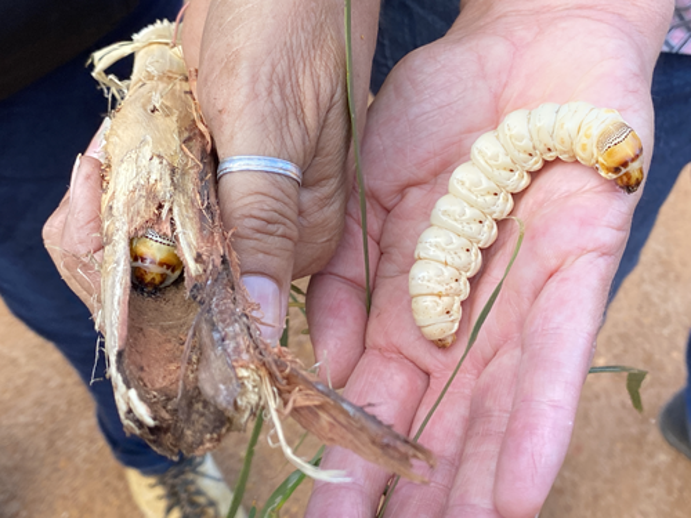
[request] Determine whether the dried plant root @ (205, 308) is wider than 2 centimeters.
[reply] yes
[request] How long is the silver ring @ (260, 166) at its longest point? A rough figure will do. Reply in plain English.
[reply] The physical length of the silver ring @ (260, 166) comes to roughly 2 centimeters.
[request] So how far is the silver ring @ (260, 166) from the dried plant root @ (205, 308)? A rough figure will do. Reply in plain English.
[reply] Between the silver ring @ (260, 166) and the dried plant root @ (205, 308), the distance is 5 centimeters.
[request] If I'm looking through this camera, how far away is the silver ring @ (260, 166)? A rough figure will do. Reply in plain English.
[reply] From the viewpoint of this photo, the silver ring @ (260, 166) is 22 centimeters away.
